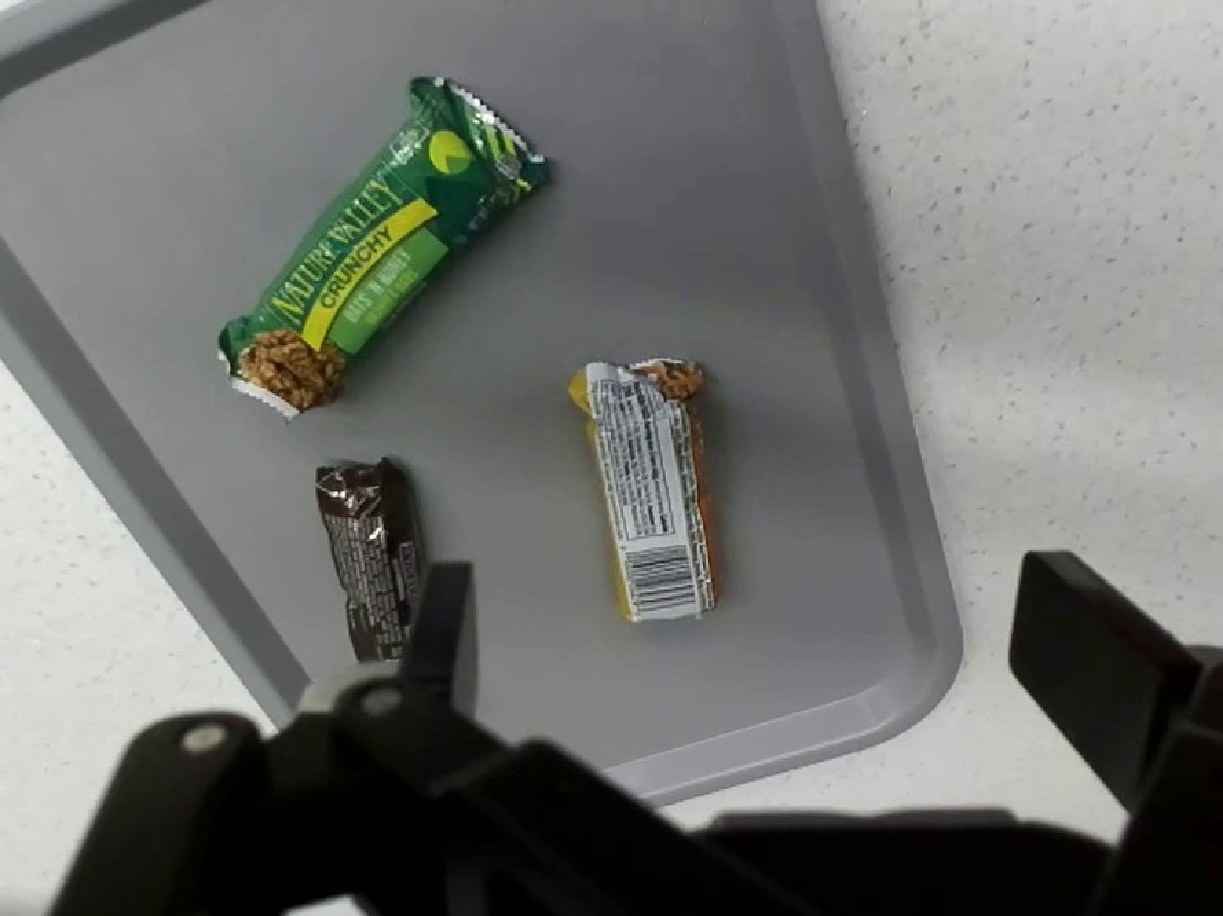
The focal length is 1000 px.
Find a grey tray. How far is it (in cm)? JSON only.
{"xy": [135, 135], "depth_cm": 34.0}
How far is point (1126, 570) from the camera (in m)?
0.446
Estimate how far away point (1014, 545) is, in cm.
43.9
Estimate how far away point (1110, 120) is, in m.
0.346
